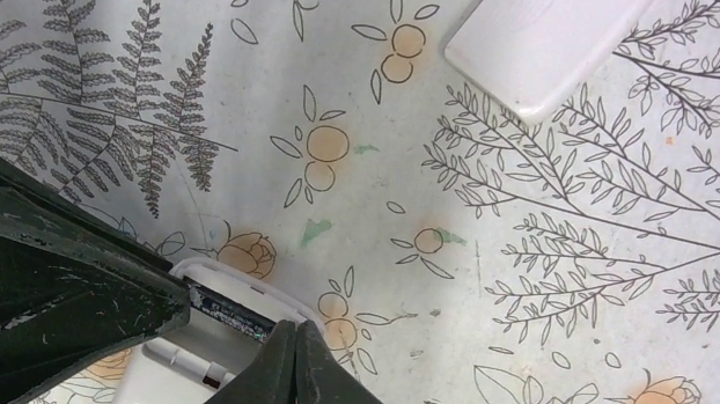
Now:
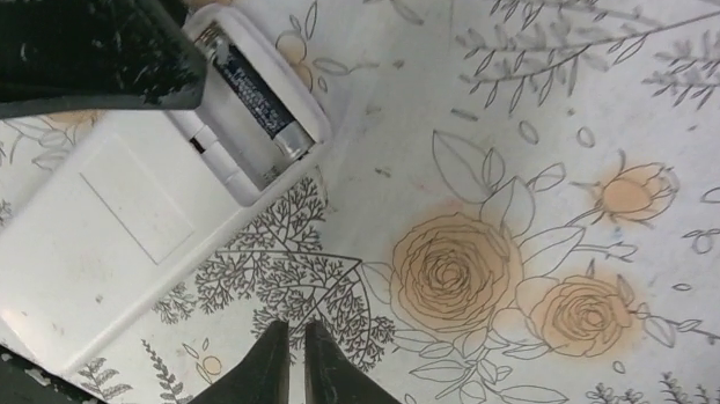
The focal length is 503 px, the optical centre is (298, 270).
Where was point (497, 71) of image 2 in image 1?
[526, 312]
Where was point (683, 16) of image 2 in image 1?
[683, 259]
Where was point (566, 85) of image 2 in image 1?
[589, 319]
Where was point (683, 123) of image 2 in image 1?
[697, 342]
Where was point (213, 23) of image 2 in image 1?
moved
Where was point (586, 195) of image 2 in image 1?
out of view
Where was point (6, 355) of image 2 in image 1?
out of view
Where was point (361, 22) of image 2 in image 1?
[397, 280]
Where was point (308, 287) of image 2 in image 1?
out of view
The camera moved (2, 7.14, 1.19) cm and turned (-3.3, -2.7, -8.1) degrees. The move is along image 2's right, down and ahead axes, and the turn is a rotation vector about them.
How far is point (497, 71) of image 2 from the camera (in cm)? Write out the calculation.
Match in image 1: (526, 312)
Lens distortion: small
Without the rotation = (526, 312) rotated by (3.3, 2.7, 8.1) degrees = (548, 318)
Disparity in y = 318 - 71 = 247 px
Pixels from centre = 318 - 270 = 48 px
Depth = (focal length × move down - pixels from centre × move ahead) / disparity = (503 × 7.14 - 48 × 1.19) / 247 = (3591.42 - 57.12) / 247 = 3534.3 / 247 = 14.3 cm
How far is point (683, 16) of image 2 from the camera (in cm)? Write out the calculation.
Match in image 1: (683, 259)
Lens distortion: small
Without the rotation = (683, 259) rotated by (3.3, 2.7, 8.1) degrees = (722, 287)
Disparity in y = 287 - 16 = 271 px
Pixels from centre = 287 - 270 = 17 px
Depth = (focal length × move down - pixels from centre × move ahead) / disparity = (503 × 7.14 - 17 × 1.19) / 271 = (3591.42 - 20.23) / 271 = 3571.19 / 271 = 13.2 cm
